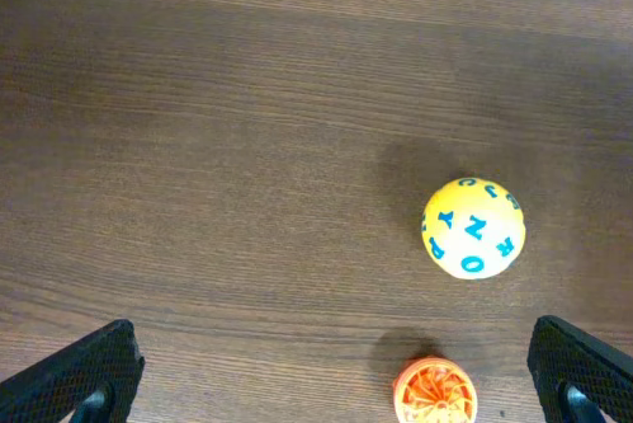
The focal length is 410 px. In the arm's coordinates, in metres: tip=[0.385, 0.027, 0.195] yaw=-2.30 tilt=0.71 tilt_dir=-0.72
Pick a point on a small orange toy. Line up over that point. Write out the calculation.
Small orange toy: pixel (434, 391)
Going straight down, the gripper lands at: (338, 316)
Gap right in the picture ~ 0.060 m
Gap up in the picture ~ -0.045 m
Picture right, in the arm's axes = (cos(yaw), sin(yaw)) = (cos(-2.30), sin(-2.30)) = (-0.666, -0.746)
Picture up, in the arm's axes = (-sin(yaw), cos(yaw)) = (0.746, -0.666)
Move = gap right * picture right + gap up * picture up = 0.060 * (-0.666, -0.746) + (-0.045) * (0.746, -0.666) = (-0.074, -0.015) m
Goal = tip + move = (0.385, 0.027) + (-0.074, -0.015) = (0.311, 0.012) m
Distance to move = sqrt((-0.074)**2 + (-0.015)**2) = 0.076 m
Lined up before the move (within 0.02 m)? 0.076 >= 0.02, so no
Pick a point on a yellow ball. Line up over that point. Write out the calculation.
Yellow ball: pixel (473, 230)
Going straight down, the gripper lands at: (338, 316)
Gap right in the picture ~ 0.079 m
Gap up in the picture ~ 0.051 m
Picture right, in the arm's axes = (cos(yaw), sin(yaw)) = (cos(-2.30), sin(-2.30)) = (-0.666, -0.746)
Picture up, in the arm's axes = (-sin(yaw), cos(yaw)) = (0.746, -0.666)
Move = gap right * picture right + gap up * picture up = 0.079 * (-0.666, -0.746) + 0.051 * (0.746, -0.666) = (-0.015, -0.093) m
Goal = tip + move = (0.385, 0.027) + (-0.015, -0.093) = (0.370, -0.066) m
Distance to move = sqrt((-0.015)**2 + (-0.093)**2) = 0.094 m
Lined up before the move (within 0.02 m)? 0.094 >= 0.02, so no
